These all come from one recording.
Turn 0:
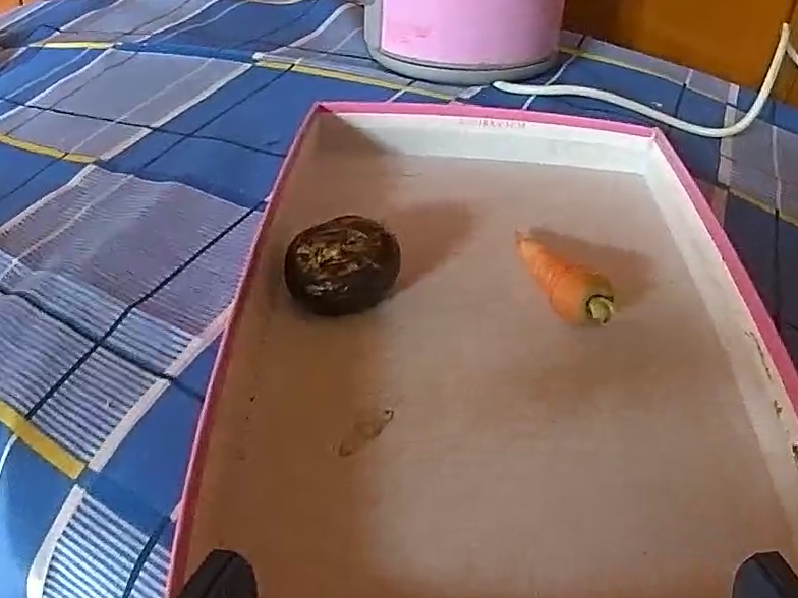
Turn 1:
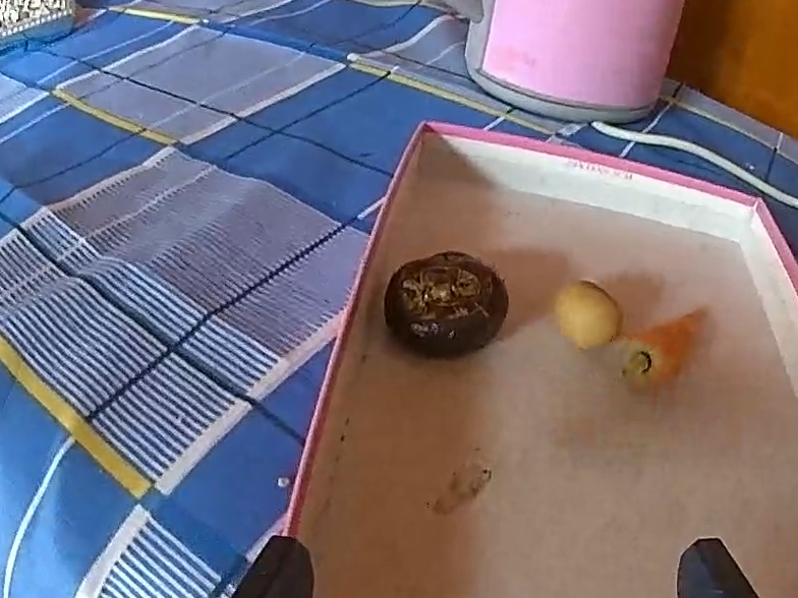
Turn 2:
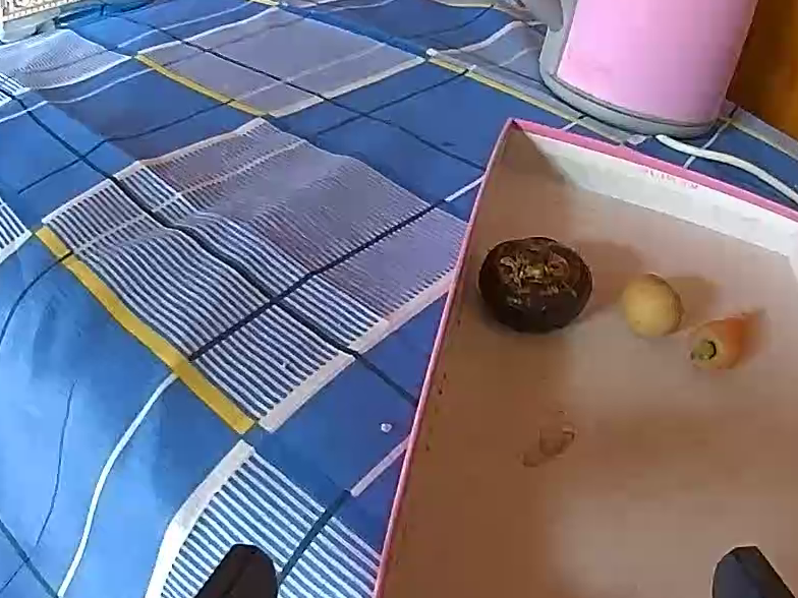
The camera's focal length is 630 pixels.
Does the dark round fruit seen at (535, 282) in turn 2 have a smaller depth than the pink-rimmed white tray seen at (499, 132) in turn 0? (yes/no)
yes
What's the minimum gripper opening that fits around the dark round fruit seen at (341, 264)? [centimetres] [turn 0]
4.4 centimeters
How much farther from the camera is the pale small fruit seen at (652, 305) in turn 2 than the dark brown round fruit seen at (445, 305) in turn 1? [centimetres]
3.4 centimeters
